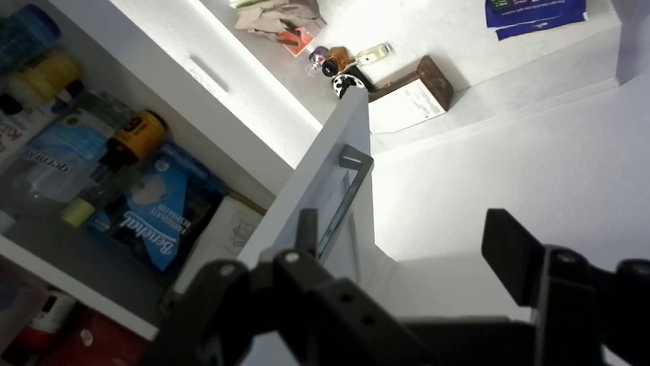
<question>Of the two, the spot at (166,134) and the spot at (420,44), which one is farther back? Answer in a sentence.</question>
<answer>The spot at (420,44) is more distant.</answer>
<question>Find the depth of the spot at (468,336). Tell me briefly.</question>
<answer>Roughly 3.5 inches from the viewpoint.</answer>
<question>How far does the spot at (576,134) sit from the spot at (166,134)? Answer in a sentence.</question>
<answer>I get 24.8 inches.</answer>
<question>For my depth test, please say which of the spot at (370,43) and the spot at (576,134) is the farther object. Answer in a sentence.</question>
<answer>I'd go with the spot at (370,43).</answer>
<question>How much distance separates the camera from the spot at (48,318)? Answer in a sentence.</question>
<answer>The spot at (48,318) sits about 20.4 inches away.</answer>
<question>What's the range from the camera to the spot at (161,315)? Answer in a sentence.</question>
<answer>I'd estimate 21.8 inches.</answer>
